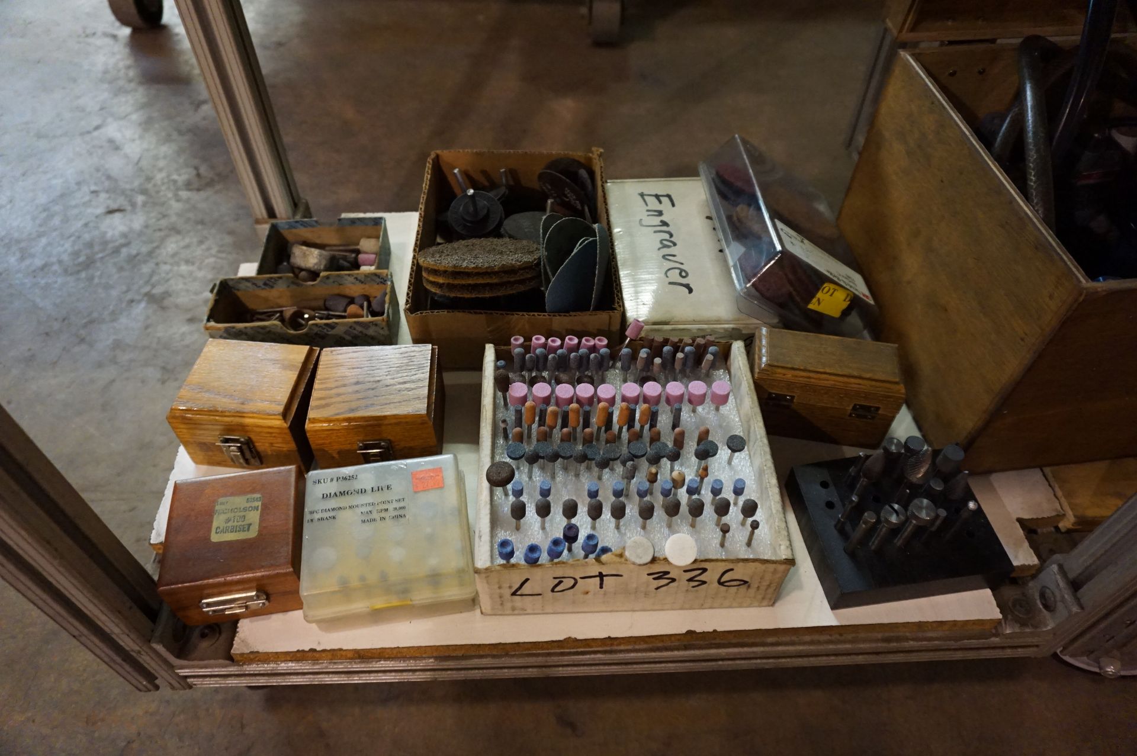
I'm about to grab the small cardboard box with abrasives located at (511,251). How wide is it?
~192 millimetres
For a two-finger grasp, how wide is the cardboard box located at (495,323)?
~154 millimetres
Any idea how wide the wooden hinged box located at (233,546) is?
~100 millimetres
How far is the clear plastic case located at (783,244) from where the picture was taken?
~679 millimetres
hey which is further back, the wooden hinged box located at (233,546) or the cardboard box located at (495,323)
The cardboard box
